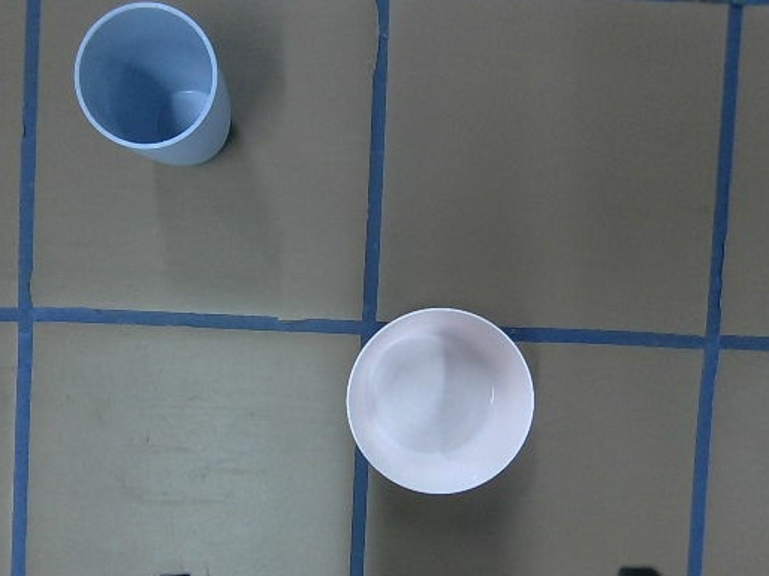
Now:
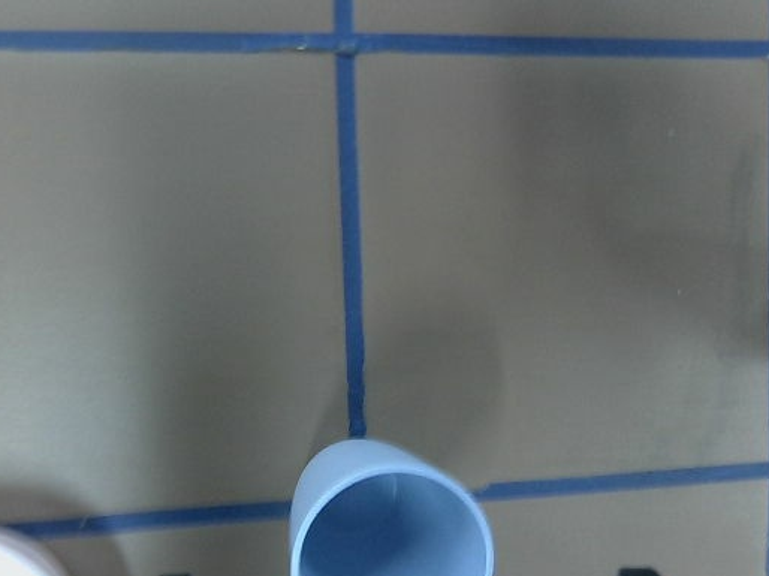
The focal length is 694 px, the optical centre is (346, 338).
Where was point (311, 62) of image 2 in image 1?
[712, 9]
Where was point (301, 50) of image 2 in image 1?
[706, 0]
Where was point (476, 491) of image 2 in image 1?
out of view
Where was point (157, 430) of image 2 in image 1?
[575, 268]
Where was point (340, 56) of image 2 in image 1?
[732, 6]
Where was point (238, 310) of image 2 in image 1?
[641, 186]
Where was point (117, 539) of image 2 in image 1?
[538, 345]
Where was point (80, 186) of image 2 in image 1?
[541, 89]
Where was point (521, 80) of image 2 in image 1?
out of view
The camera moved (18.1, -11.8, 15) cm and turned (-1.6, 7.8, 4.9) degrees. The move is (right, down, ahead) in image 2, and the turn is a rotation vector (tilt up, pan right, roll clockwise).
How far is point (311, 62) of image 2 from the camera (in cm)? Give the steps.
In image 1: (712, 9)
Lens distortion: small
With the camera's turn undone = (712, 9) rotated by (1.6, -7.8, -4.9) degrees = (575, -21)
Shift in x = 575 − 311 = 264 px
Pixels from centre = 575 − 346 = 229 px
Depth = (focal length × move right − pixels from centre × move ahead) / shift = (694 × 18.1 − 229 × 15) / 264 = (12561.4 − 3435) / 264 = 9126.4 / 264 = 34.6 cm
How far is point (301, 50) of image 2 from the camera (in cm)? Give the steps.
In image 1: (706, 0)
Lens distortion: small
With the camera's turn undone = (706, 0) rotated by (1.6, -7.8, -4.9) degrees = (569, -29)
Shift in x = 569 − 301 = 268 px
Pixels from centre = 569 − 346 = 223 px
Depth = (focal length × move right − pixels from centre × move ahead) / shift = (694 × 18.1 − 223 × 15) / 268 = (12561.4 − 3345) / 268 = 9216.4 / 268 = 34.4 cm
